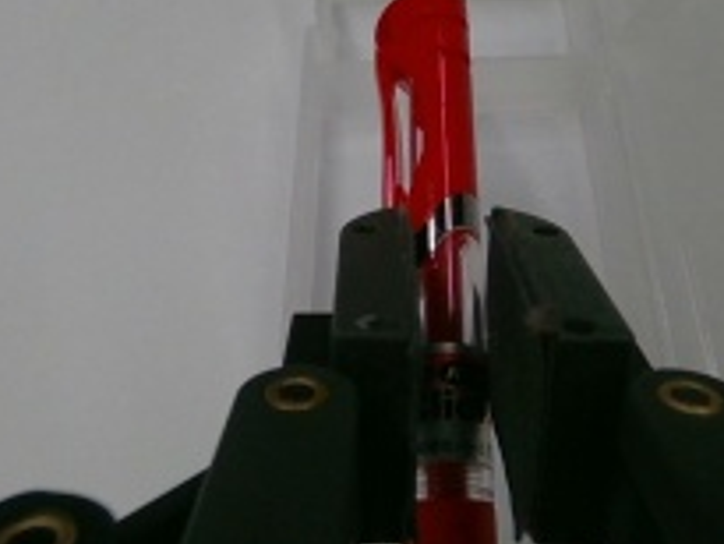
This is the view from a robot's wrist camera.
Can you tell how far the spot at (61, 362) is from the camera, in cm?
17.2
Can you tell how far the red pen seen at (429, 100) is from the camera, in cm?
9.9
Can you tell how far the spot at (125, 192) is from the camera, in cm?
19.1
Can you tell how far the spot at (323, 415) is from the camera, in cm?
6.6
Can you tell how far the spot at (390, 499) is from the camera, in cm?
7.5
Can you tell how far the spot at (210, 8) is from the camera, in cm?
21.7
